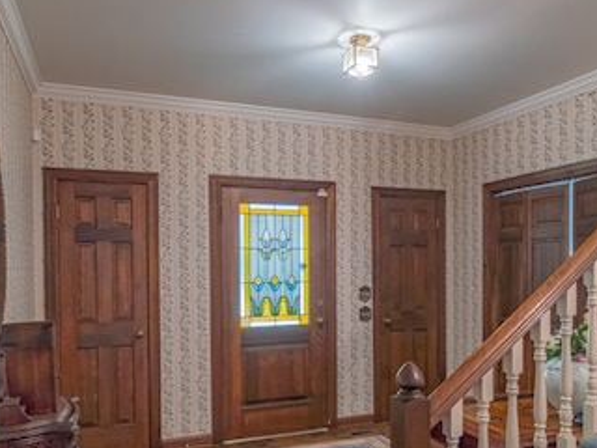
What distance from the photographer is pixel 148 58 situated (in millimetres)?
3316

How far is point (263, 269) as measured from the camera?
168 inches

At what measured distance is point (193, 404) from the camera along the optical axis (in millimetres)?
3987

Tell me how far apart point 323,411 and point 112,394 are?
164 centimetres

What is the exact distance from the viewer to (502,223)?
4.42m

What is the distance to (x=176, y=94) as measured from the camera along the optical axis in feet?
13.1

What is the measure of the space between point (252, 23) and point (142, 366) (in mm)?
2432

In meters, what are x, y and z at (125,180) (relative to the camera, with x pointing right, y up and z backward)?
(-1.22, 0.29, -3.96)

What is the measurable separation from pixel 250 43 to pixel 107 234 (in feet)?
5.64

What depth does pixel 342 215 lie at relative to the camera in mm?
4522

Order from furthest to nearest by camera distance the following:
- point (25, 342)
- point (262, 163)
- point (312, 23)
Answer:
point (262, 163) → point (312, 23) → point (25, 342)

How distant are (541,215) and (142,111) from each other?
299cm

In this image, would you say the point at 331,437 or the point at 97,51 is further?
the point at 331,437

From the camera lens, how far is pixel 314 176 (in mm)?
4456

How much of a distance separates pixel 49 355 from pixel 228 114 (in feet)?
7.95

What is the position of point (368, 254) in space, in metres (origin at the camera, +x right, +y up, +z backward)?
(0.59, -0.27, -4.57)

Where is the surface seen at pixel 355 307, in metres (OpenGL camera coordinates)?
(0.47, -0.70, -4.49)

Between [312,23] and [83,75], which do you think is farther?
[83,75]

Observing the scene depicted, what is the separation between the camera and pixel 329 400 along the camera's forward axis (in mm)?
4316

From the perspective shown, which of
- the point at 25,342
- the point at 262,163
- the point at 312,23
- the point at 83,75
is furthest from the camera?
the point at 262,163

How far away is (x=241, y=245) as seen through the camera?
13.8 feet

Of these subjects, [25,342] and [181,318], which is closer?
[25,342]

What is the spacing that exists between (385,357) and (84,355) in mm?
2394
